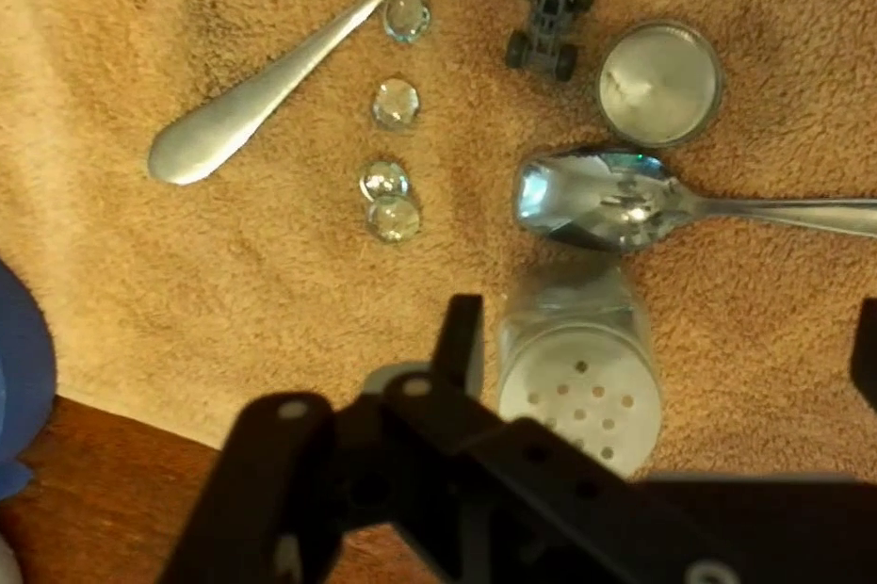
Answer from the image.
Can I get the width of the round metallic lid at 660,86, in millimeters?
43 millimeters wide.
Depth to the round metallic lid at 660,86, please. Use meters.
0.251 meters from the camera.
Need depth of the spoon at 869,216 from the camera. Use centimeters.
The camera is 25.4 centimeters from the spoon at 869,216.
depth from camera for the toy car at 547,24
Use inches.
Close to 9.4 inches.
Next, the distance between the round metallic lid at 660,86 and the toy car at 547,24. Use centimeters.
Approximately 4.7 centimeters.
